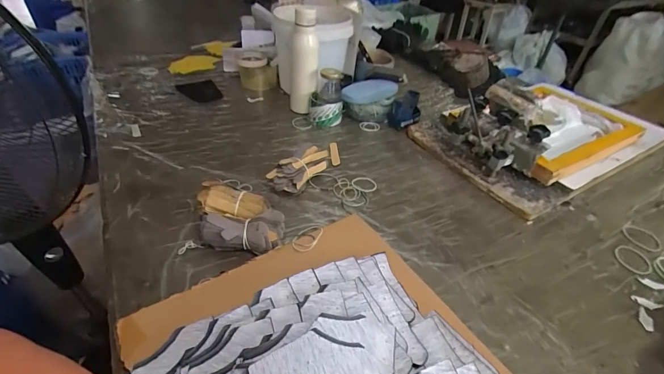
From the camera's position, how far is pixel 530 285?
50.7 cm

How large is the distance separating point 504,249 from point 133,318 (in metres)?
0.546

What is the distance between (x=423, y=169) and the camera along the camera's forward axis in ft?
2.431

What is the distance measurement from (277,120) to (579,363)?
72.1 centimetres

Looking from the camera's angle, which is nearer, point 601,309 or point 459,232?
point 601,309

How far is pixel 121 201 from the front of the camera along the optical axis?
0.575 meters

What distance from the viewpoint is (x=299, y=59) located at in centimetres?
82.2

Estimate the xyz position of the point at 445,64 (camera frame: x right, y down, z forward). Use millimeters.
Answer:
(191, -206, 581)

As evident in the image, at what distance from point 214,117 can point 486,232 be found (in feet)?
2.099

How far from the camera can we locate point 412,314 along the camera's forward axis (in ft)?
1.391

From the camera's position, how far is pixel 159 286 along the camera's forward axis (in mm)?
452

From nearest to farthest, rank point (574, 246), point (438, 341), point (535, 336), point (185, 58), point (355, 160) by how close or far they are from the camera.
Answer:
point (438, 341) → point (535, 336) → point (574, 246) → point (355, 160) → point (185, 58)

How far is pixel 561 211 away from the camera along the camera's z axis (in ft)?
2.092

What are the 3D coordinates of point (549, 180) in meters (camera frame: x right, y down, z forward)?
(0.412, -0.012, 0.655)

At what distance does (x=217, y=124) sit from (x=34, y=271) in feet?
1.683

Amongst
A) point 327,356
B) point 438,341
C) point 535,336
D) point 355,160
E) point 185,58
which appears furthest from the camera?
point 185,58

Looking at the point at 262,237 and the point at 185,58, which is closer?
the point at 262,237

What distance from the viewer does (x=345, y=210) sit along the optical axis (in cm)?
61.0

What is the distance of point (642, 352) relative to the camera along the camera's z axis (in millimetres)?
431

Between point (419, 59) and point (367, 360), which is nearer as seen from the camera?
point (367, 360)

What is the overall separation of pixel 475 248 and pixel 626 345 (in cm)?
21.3

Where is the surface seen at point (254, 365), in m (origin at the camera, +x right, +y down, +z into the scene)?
(-0.072, 0.165, 0.319)

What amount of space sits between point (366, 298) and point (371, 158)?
0.391 metres
